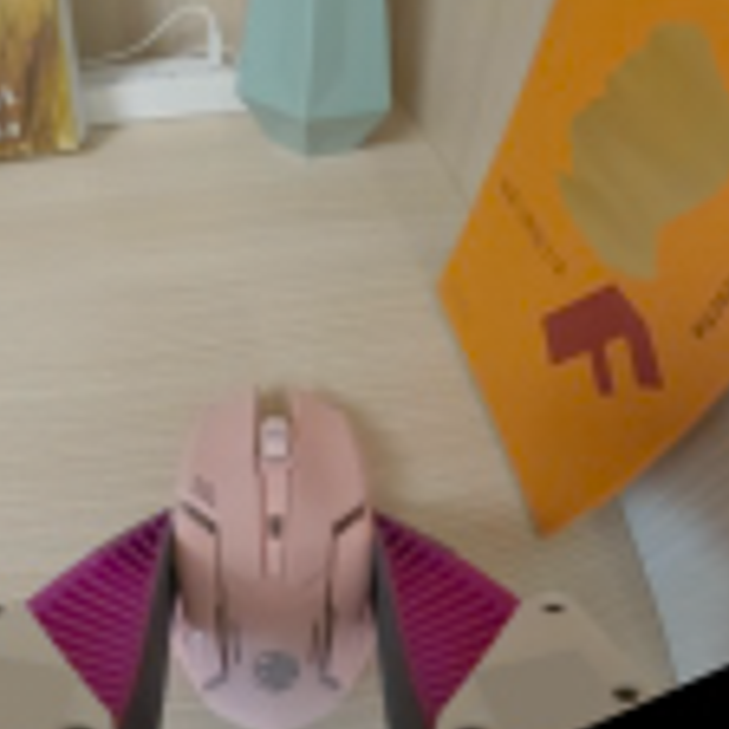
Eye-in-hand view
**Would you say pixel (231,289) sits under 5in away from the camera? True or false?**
False

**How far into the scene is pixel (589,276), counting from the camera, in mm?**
That's 173mm.

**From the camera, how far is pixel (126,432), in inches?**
About 8.4in.

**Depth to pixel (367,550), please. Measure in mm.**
Estimated at 147mm.

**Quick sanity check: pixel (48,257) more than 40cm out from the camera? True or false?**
False

